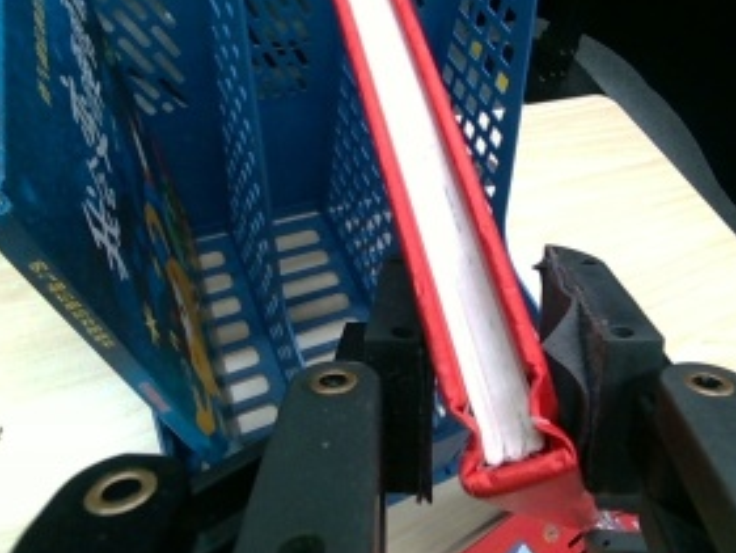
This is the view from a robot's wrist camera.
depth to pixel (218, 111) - 39cm.
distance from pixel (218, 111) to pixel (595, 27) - 161cm.
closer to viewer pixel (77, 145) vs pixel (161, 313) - Pixel (77, 145).
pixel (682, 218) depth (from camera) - 58cm.
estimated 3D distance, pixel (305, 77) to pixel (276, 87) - 2cm.
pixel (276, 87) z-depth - 40cm.
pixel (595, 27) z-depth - 164cm.
